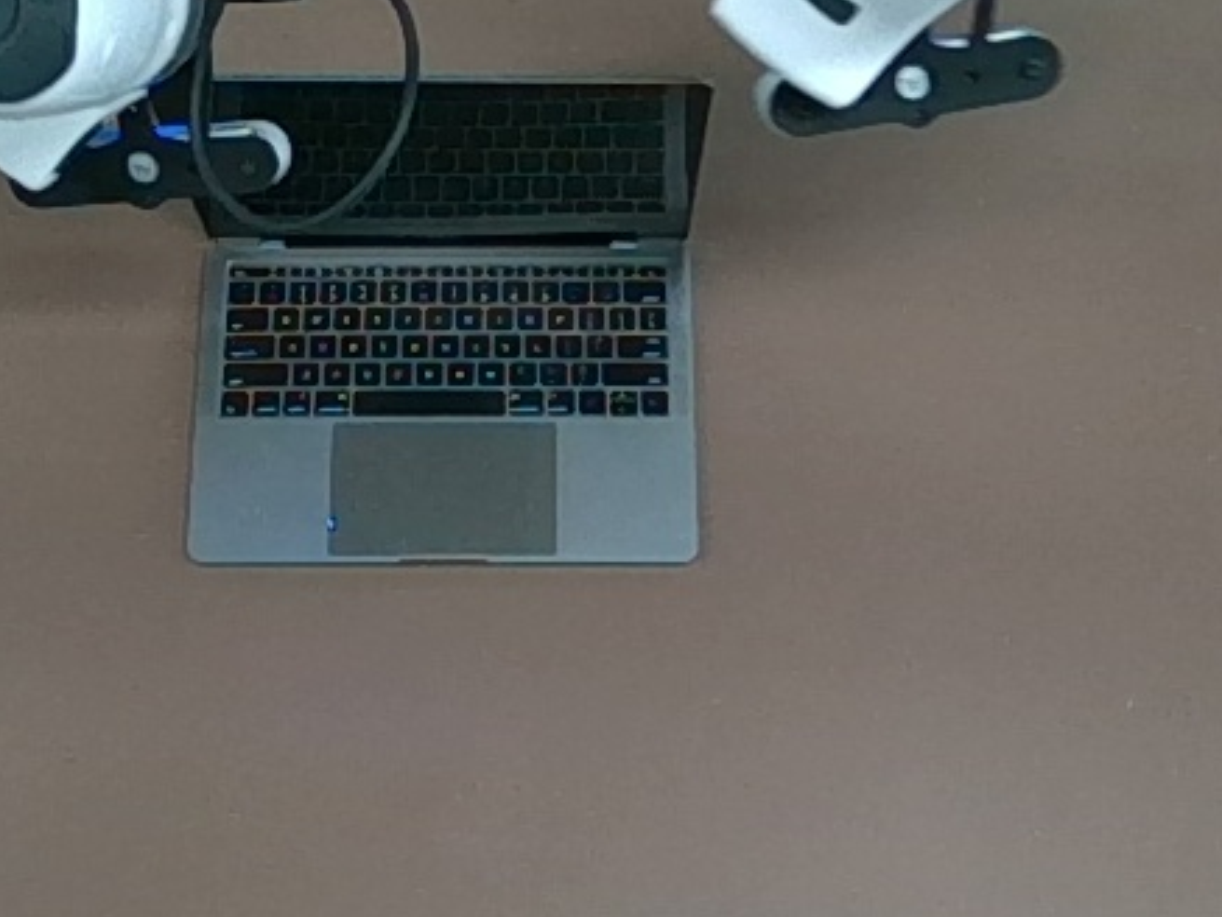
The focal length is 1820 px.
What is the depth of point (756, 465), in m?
1.112
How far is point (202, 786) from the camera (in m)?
1.048
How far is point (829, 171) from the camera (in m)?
1.178
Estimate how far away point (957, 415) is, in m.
1.122
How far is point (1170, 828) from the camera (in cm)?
104.2
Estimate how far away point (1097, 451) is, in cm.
111.5
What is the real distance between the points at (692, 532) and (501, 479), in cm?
11.9
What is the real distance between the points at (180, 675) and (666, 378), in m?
0.343
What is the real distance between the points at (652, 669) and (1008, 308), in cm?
32.5
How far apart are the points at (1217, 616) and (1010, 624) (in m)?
0.124
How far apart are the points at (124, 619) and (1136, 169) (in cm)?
70.2
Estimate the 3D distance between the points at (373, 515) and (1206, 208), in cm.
56.8
